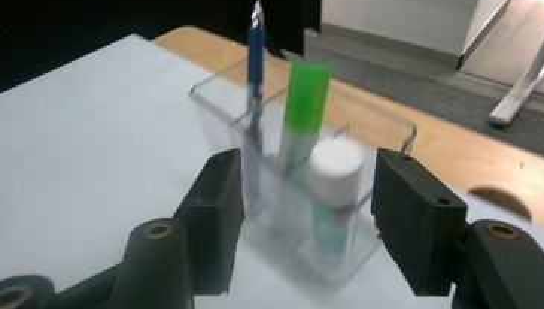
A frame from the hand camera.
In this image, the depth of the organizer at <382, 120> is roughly 18.5 centimeters.
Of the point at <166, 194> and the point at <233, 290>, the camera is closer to the point at <233, 290>.
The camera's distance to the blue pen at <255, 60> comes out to 22.1 centimeters.
